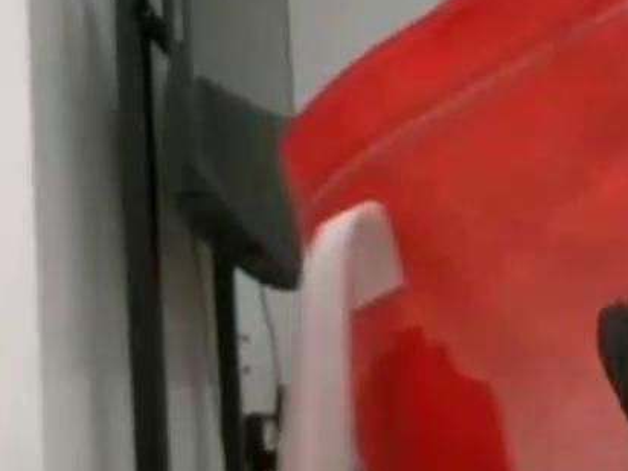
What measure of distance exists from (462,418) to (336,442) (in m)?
0.039

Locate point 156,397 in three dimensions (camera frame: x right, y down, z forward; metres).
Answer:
(-0.210, 0.161, 0.954)

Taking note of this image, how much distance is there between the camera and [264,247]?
1213mm

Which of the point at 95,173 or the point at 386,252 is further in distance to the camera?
the point at 95,173

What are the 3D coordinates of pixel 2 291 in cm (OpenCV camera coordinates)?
(-39.1, 5.3, 88.5)

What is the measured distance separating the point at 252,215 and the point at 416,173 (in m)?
0.904

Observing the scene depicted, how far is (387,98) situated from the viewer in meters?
0.239

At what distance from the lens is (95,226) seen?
1.052 metres

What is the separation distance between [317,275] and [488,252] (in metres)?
0.052

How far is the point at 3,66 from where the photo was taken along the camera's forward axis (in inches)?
36.42

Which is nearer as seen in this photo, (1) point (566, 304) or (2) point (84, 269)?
(1) point (566, 304)

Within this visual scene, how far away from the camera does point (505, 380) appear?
20.3 centimetres

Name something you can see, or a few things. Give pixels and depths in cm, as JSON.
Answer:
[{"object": "bag", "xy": [584, 410], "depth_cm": 18.9}]

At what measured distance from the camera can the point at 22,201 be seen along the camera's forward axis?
898 millimetres

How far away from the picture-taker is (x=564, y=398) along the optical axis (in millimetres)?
192

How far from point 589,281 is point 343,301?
0.225 ft

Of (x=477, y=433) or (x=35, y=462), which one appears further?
(x=35, y=462)

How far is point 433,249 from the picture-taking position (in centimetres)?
22.3
